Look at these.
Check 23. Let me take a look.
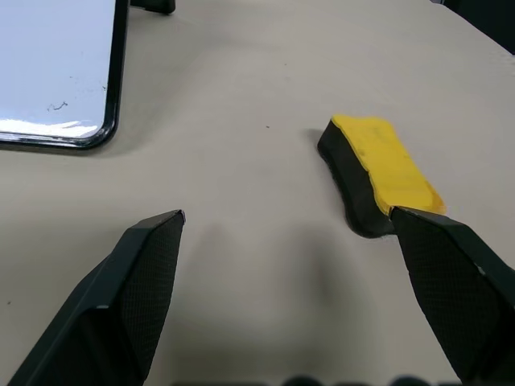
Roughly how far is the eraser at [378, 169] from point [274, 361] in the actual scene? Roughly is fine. 9 centimeters
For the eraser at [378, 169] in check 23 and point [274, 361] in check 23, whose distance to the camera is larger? the eraser at [378, 169] in check 23
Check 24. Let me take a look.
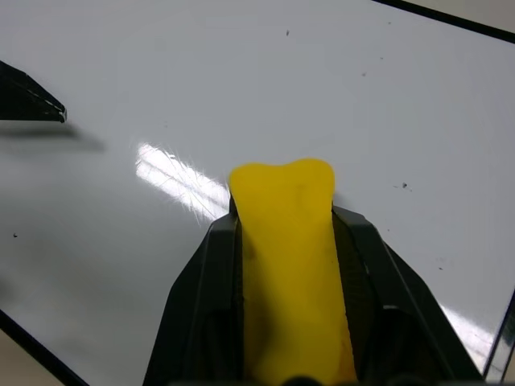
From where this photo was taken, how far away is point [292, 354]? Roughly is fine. 8 centimeters
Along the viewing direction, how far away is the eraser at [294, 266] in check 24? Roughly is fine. 9 centimeters
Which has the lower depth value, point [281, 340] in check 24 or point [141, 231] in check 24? point [281, 340] in check 24
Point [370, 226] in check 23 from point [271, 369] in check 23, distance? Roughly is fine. 7 centimeters
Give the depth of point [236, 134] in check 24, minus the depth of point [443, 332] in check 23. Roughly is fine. 6 centimeters
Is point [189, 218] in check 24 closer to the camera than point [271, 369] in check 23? no
